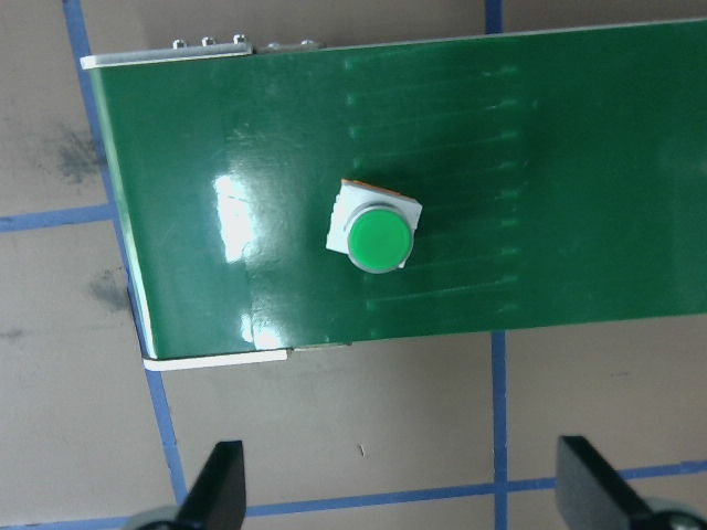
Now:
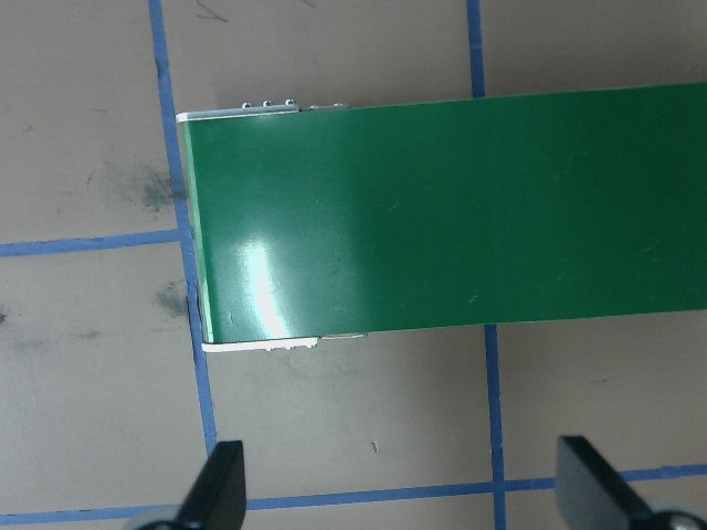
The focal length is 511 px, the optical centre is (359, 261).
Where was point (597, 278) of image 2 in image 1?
[639, 272]
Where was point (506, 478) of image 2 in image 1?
[509, 479]
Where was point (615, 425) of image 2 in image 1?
[634, 420]
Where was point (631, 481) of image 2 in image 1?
[644, 479]
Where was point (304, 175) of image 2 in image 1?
[263, 141]
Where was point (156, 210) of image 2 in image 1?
[78, 180]
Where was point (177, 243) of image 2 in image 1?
[108, 222]
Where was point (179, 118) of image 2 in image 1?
[85, 64]
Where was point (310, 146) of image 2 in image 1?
[271, 102]
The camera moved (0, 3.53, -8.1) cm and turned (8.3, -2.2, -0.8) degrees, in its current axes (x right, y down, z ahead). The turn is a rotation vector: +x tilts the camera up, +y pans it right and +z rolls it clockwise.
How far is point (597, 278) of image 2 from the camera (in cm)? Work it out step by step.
In image 1: (639, 272)
Lens distortion: small
Without the rotation = (639, 272) rotated by (-8.3, 2.2, 0.8) degrees = (669, 352)
Parallax in y = 352 - 278 = 74 px
Pixels from centre = 352 - 261 = 91 px
Depth = (focal length · move down - pixels from centre · move ahead) / parallax = (511 · 3.53 - 91 · (-8.1)) / 74 = (1803.83 - (-737.1)) / 74 = 2540.93 / 74 = 34.3 cm
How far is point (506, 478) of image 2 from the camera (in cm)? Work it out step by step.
In image 1: (509, 479)
Lens distortion: small
Without the rotation = (509, 479) rotated by (-8.3, 2.2, 0.8) degrees = (539, 579)
Parallax in y = 579 - 478 = 101 px
Pixels from centre = 579 - 261 = 318 px
Depth = (focal length · move down - pixels from centre · move ahead) / parallax = (511 · 3.53 - 318 · (-8.1)) / 101 = (1803.83 - (-2575.8)) / 101 = 4379.63 / 101 = 43.4 cm
